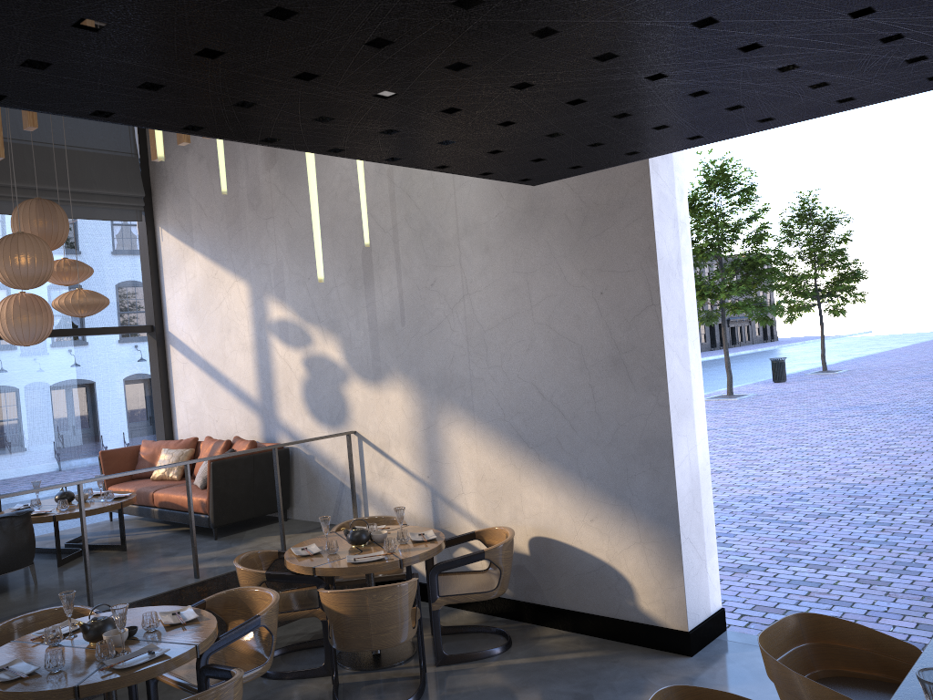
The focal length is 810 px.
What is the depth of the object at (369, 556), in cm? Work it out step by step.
Edges: (346, 559), (391, 553)
True size ≈ 29.1 cm
Size in the image = sqrt((391 - 346)^2 + (559 - 553)^2) = 45 px
Distance = focal length * true size / size in the image = 810 * 29.1 / 45 = 523.8 cm
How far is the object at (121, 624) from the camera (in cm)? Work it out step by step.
Edges: (124, 603), (122, 641)
True size ≈ 17.9 cm
Size in the image = sqrt((124 - 122)^2 + (641 - 603)^2) = 38 px
Distance = focal length * true size / size in the image = 810 * 17.9 / 38 = 381.6 cm
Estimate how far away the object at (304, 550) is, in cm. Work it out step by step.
Edges: (293, 552), (320, 548)
True size ≈ 18.2 cm
Size in the image = sqrt((320 - 293)^2 + (552 - 548)^2) = 27 px
Distance = focal length * true size / size in the image = 810 * 18.2 / 27 = 546.0 cm
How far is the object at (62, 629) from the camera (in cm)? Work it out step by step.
Edges: (30, 637), (87, 621)
True size ≈ 30.5 cm
Size in the image = sqrt((87 - 30)^2 + (637 - 621)^2) = 59 px
Distance = focal length * true size / size in the image = 810 * 30.5 / 59 = 418.7 cm
